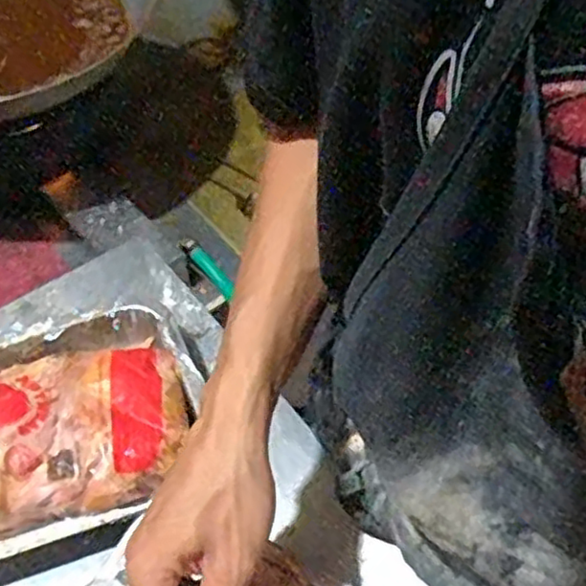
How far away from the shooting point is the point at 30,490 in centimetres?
46.5

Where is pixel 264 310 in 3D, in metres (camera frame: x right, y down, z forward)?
(-0.017, 0.010, 0.379)

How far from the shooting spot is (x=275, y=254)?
15.55 inches

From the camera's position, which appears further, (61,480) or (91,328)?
(91,328)

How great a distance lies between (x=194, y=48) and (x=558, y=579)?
94.1 centimetres

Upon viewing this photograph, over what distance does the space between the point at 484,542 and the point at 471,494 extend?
30mm

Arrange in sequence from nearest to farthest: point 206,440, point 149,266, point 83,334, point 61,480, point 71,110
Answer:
point 206,440
point 61,480
point 83,334
point 149,266
point 71,110

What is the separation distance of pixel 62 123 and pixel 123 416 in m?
0.581

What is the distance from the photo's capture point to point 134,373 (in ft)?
1.730

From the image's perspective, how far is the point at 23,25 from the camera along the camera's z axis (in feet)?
3.356

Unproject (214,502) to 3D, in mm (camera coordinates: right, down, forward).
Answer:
(-39, 103, 333)

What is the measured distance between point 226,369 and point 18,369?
25.4 centimetres

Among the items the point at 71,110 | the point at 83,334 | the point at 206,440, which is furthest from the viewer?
the point at 71,110

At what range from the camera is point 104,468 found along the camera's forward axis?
47.6cm

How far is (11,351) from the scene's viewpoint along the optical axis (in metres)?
0.561

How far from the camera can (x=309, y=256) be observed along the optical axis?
0.386 metres

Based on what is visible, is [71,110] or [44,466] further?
[71,110]

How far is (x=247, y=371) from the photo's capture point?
36.5 cm

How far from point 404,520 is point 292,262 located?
0.610 feet

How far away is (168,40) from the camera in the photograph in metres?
1.047

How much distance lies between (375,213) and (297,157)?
0.064 metres

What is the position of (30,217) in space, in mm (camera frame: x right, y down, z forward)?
(-378, -107, 969)

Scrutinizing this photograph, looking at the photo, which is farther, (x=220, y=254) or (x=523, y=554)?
(x=220, y=254)
